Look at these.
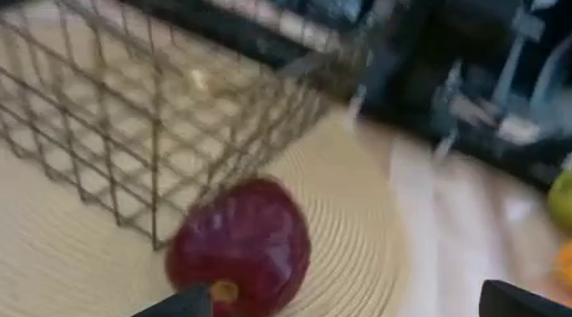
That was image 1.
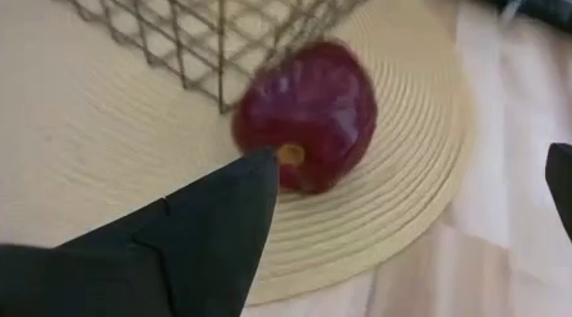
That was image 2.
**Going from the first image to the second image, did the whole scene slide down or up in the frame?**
up

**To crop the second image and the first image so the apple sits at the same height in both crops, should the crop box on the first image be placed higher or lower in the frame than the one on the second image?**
lower

